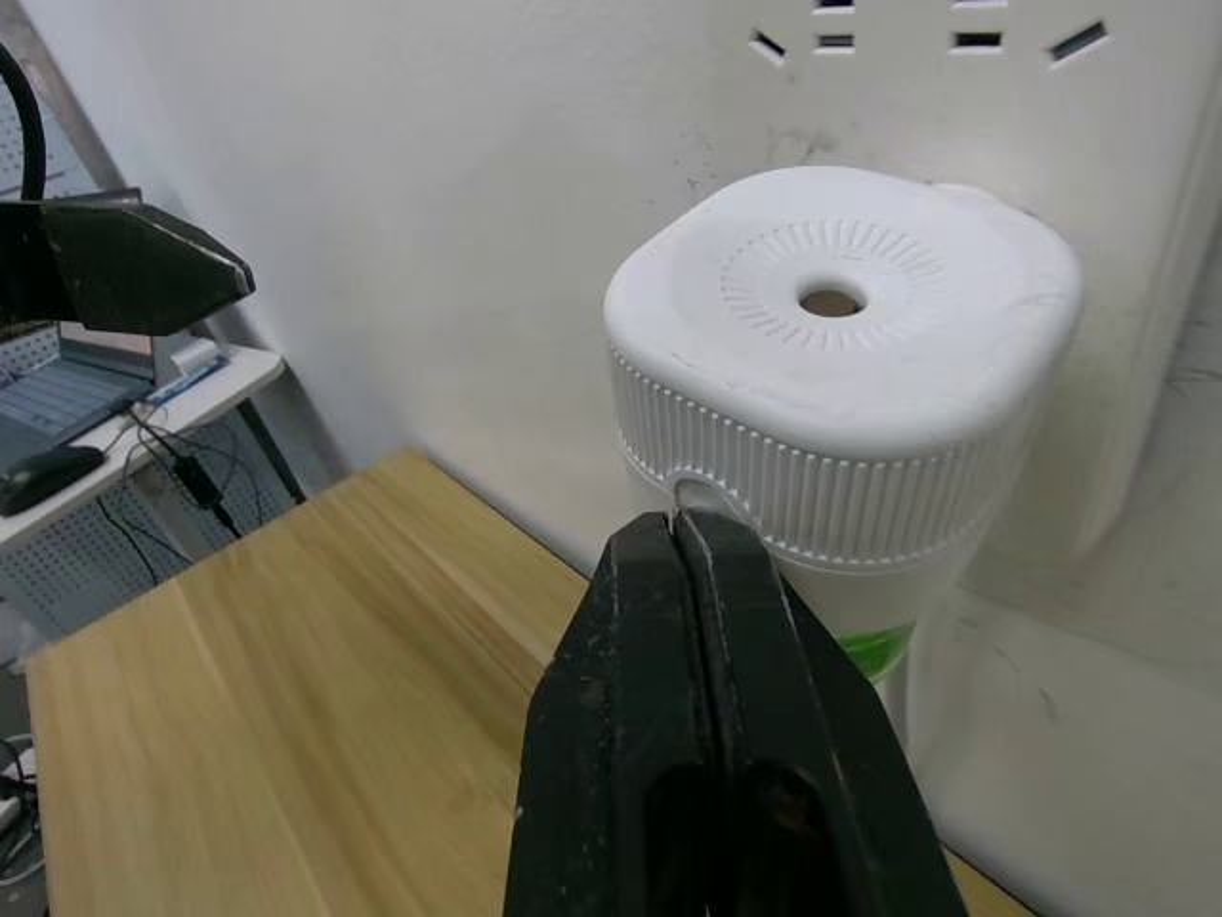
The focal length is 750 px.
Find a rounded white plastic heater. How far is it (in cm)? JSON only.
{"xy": [837, 339], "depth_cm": 9.0}
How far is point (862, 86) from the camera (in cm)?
13.0
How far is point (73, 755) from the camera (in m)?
0.436
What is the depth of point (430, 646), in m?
0.439
